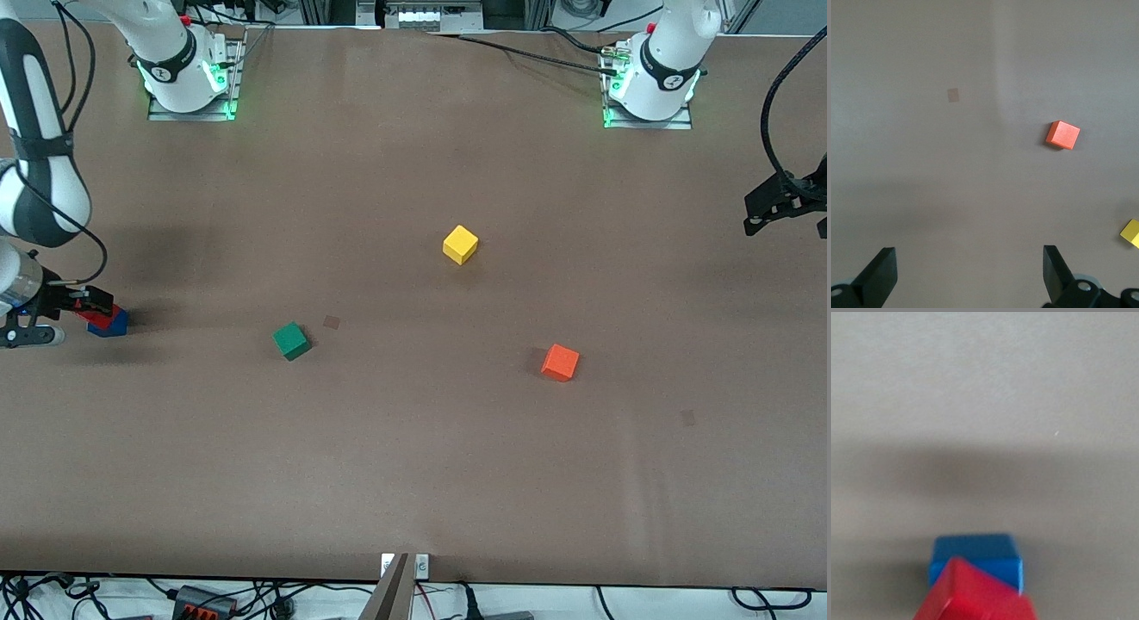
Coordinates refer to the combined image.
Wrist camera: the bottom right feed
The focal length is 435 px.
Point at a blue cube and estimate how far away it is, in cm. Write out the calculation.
Pixel: (977, 555)
Edges: (931, 556), (1022, 563)
Size in pixels = sqrt((1022 - 931)^2 + (563 - 556)^2) = 91 px
Real size: about 5.1 cm
Depth = focal length * real size / size in pixels = 435 * 5.1 / 91 = 24.4 cm
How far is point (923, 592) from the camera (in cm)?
28.4
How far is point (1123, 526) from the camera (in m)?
0.273
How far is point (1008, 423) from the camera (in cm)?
26.2
